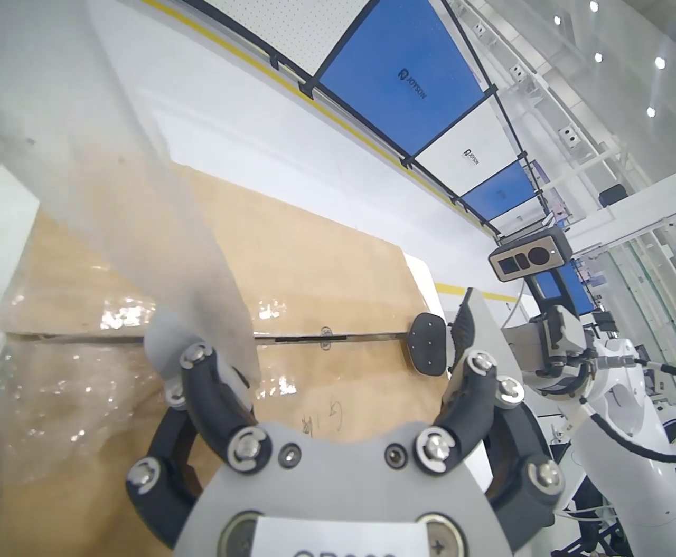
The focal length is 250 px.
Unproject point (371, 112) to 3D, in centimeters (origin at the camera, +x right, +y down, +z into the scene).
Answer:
(25.6, -153.4, 226.9)

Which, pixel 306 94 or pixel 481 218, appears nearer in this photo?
pixel 306 94

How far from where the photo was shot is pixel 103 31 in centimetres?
97.5

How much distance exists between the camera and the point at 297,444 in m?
0.062

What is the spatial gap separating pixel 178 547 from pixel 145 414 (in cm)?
8.0

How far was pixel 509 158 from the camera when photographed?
2.863 meters

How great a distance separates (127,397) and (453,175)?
360.1 cm

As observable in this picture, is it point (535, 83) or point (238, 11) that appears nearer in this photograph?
point (238, 11)

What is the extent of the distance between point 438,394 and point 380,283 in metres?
0.121

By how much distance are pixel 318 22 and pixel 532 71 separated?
4.822 metres

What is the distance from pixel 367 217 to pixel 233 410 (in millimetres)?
1919

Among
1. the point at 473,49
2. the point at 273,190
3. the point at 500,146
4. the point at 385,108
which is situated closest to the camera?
the point at 273,190

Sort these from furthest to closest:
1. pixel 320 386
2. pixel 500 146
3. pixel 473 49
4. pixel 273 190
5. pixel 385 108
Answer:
pixel 500 146, pixel 385 108, pixel 473 49, pixel 273 190, pixel 320 386

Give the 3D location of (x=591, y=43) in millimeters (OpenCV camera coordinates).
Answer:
(4388, -4185, 3734)

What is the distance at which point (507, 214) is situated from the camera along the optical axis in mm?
4008

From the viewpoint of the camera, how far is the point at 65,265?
0.103m

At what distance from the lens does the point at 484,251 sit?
375.8cm

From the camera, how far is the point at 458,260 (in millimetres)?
2883

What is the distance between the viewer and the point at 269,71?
1732 mm

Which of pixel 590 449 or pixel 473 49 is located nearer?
pixel 590 449

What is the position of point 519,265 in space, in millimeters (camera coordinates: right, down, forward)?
(176, -13, 247)

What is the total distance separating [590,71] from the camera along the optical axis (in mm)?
4006

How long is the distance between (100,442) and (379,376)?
0.168m
